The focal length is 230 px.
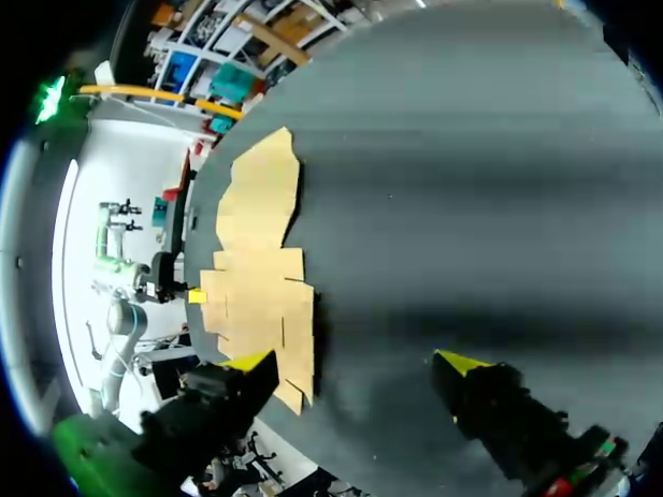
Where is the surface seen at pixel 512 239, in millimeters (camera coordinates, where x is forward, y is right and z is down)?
(118, 123, -9)

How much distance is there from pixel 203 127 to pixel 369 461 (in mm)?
3999

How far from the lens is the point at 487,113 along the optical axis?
129 millimetres

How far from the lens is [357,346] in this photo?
0.198 meters

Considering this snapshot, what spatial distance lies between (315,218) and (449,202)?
0.144m

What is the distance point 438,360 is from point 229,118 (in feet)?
10.311

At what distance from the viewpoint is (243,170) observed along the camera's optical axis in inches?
15.44

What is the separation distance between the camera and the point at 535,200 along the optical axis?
10.6 cm

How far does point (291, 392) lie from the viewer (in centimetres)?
25.6

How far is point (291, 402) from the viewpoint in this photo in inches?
10.12

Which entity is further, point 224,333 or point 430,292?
point 224,333

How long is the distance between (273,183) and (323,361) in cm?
24.8

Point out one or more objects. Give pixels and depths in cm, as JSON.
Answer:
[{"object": "box", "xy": [260, 282], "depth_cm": 31.0}]

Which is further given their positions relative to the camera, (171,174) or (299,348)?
(171,174)

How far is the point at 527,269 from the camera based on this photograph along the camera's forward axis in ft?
0.357

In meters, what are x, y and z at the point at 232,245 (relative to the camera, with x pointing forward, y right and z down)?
(0.385, -0.181, -0.009)

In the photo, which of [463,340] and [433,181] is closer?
[463,340]

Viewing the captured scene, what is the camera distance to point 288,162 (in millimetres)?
294
